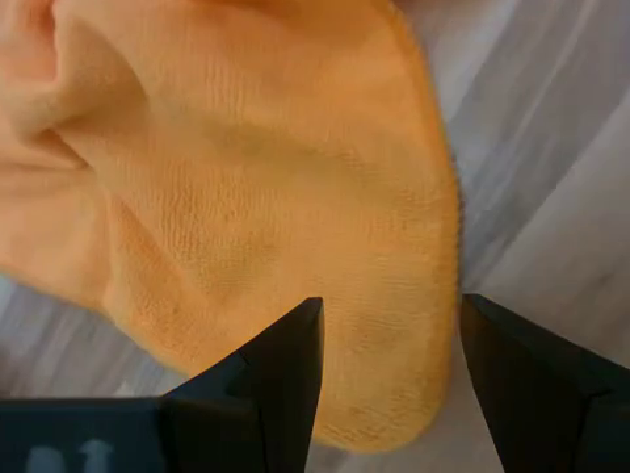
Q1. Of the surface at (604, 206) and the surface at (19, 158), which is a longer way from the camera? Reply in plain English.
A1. It would be the surface at (19, 158).

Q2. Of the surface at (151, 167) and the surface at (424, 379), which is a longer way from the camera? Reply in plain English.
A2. It would be the surface at (151, 167).

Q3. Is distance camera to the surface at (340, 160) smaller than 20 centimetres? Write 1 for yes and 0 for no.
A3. 1

